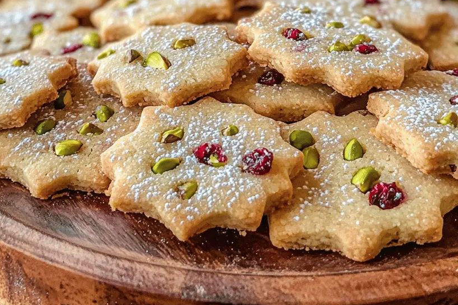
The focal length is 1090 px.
Q: What's the depth of the shortbread cookie near x=202, y=167 in this frame? Use centimetres.
A: 36.1 cm
Q: depth of the spot at x=71, y=108
Use centimetres.
A: 39.8 cm
Q: Work out how far the spot at x=440, y=57 is from the camera's viewpoint. Use centimetres.
A: 41.9 cm
Q: the camera and the spot at x=176, y=136 less than 80 cm apart? (Y/N)
A: Y
Q: Taking depth into account, what's the distance between the spot at x=440, y=57 and the shortbread cookie near x=202, y=167? Use centimetres.
A: 11.3 cm
Q: What depth would a depth sensor at the camera report for the spot at x=53, y=41? Use centimetres.
A: 44.0 cm
